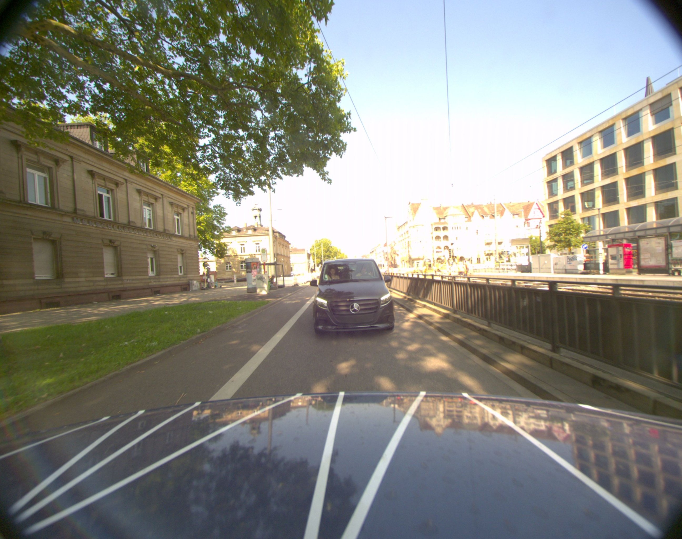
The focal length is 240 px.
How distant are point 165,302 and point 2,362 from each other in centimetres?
1171

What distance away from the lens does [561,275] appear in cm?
1754

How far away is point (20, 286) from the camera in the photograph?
37.5 ft

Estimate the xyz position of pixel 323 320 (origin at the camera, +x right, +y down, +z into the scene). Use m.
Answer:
(-0.39, 1.01, 5.08)

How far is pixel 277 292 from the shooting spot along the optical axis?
19.2m

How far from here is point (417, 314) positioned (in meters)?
7.63

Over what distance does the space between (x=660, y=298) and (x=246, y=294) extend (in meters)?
22.6

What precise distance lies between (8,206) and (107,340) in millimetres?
11497

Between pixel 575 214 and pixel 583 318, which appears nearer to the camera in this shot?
pixel 583 318

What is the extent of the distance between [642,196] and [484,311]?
41.9 meters

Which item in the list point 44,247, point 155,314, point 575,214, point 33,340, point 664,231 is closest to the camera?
point 33,340

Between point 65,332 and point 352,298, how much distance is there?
8.59 meters

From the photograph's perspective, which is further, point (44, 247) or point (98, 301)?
point (98, 301)

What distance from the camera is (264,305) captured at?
11652mm

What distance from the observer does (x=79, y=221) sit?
14.1 m

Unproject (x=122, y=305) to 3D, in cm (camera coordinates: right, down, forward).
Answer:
(-1282, 195, 1394)

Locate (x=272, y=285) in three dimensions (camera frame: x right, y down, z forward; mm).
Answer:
(-6393, 1226, 21786)

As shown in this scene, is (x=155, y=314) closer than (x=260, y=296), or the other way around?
(x=155, y=314)

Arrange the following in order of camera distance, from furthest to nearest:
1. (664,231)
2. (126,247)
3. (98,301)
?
(126,247) → (98,301) → (664,231)

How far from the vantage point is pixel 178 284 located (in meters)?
22.1

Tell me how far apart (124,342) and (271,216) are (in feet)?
71.4

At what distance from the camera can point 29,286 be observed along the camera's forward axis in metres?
11.7

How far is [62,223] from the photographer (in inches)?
519
